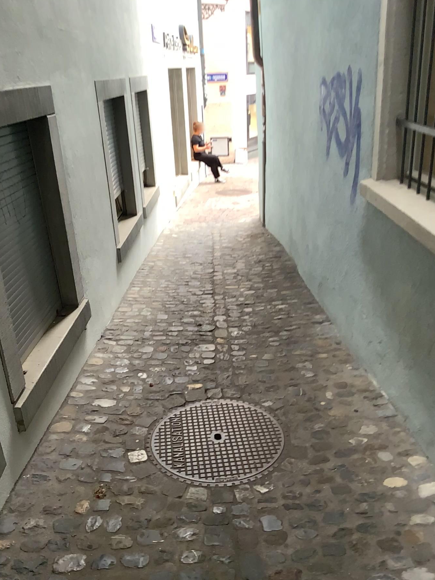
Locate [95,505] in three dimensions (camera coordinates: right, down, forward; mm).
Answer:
(-518, 914, 2194)

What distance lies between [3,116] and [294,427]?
2.06m

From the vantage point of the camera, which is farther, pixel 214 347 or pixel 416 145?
pixel 214 347

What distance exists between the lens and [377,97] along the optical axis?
2.75 meters

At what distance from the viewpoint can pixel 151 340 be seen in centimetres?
372

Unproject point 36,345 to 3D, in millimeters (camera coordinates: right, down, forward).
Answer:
(-961, 294, 2743)

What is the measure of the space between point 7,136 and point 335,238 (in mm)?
2276

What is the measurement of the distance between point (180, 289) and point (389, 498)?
2.86m

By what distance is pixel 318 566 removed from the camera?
74.1 inches

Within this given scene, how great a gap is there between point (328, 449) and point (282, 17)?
418 cm

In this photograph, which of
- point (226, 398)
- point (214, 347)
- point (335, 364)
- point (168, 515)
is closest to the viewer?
point (168, 515)

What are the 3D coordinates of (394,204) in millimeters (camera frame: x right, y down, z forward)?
(850, -412, 2487)

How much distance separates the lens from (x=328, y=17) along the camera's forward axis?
3.55m

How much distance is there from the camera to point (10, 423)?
2.17 metres

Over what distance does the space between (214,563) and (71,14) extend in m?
3.26

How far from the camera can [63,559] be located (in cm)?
193

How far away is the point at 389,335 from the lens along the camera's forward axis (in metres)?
2.79

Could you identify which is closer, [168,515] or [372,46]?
[168,515]

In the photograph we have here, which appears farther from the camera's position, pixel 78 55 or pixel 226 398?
pixel 78 55

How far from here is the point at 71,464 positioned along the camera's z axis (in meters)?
2.44

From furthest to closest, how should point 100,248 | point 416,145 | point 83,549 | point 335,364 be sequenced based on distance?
point 100,248
point 335,364
point 416,145
point 83,549

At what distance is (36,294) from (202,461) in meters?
1.26

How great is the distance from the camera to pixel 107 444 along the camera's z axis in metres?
2.59
